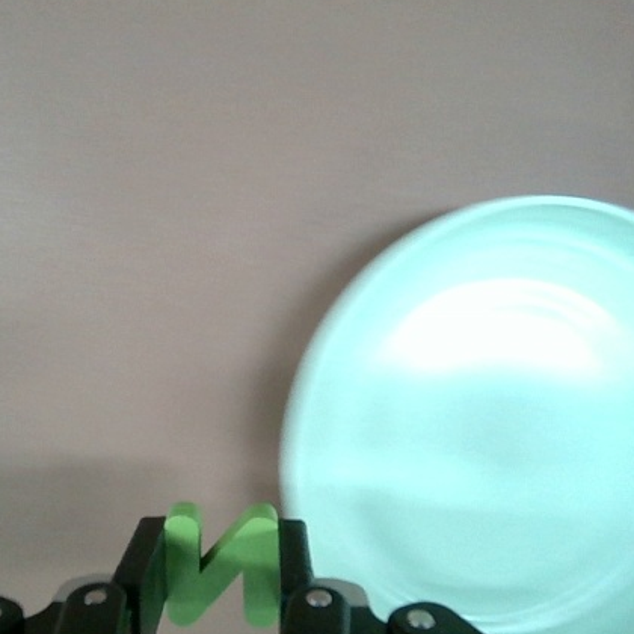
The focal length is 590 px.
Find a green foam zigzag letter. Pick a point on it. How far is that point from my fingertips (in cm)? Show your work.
Where the fingertips would meet: pixel (221, 570), depth ≈ 16.4 cm
Green foam zigzag letter: pixel (218, 574), depth ≈ 14.5 cm
Forward = object depth - fingertip depth = 14.5 - 16.4 = -1.9 cm
Right of the fingertips ≈ 0.0 cm
Down from the fingertips ≈ -0.6 cm
Distance = √(forward² + right² + down²) = √((-1.9)² + 0.0² + (-0.6)²) = 2.0 cm
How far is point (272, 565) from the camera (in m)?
0.142
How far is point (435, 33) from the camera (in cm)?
22.3
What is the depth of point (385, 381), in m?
0.225
